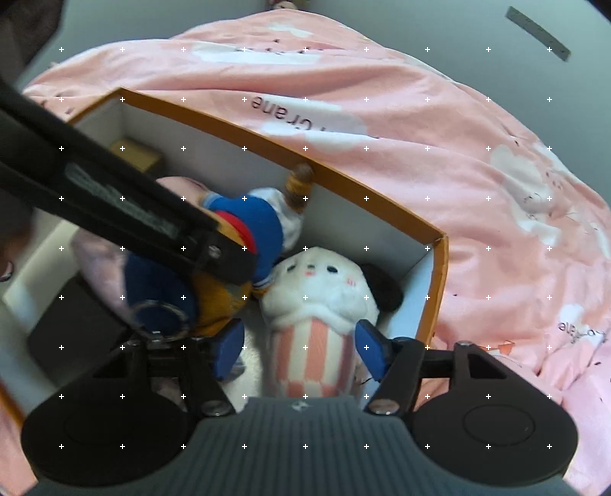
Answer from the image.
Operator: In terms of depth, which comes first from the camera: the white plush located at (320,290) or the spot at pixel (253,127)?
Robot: the white plush located at (320,290)
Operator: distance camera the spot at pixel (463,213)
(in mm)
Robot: roughly 273 millimeters
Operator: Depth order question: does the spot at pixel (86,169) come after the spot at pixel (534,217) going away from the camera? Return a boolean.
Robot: false
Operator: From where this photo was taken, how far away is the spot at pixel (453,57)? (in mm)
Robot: roughly 1197 millimeters
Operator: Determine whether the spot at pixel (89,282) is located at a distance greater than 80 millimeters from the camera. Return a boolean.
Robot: true
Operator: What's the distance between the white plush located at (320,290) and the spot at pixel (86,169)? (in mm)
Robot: roughly 140 millimeters
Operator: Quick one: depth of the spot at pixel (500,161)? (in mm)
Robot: roughly 337 millimeters
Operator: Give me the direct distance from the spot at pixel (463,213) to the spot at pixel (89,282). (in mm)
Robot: roughly 357 millimeters
